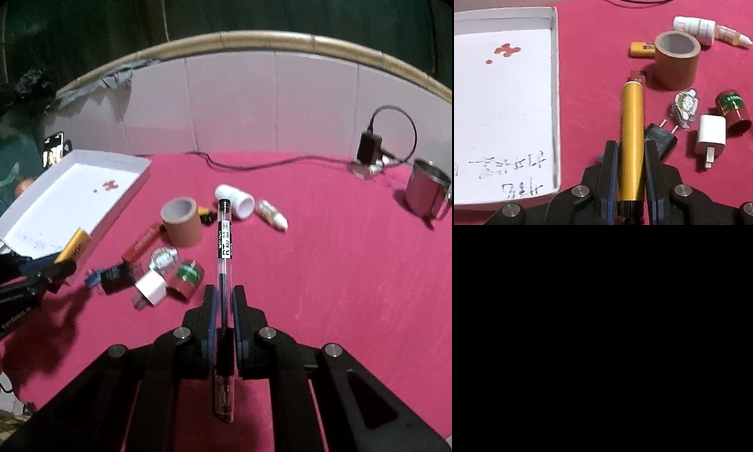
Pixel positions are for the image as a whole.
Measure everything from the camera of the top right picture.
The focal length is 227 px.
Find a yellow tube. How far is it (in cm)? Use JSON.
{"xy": [632, 126], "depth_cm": 11.6}
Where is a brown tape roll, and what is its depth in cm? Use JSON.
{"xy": [676, 60], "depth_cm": 22.6}
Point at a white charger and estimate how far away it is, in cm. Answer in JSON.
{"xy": [710, 139], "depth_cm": 18.1}
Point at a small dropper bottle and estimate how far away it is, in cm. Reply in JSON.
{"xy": [734, 36], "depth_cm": 30.3}
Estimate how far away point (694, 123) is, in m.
0.224
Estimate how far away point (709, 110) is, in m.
0.234
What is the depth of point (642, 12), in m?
0.392
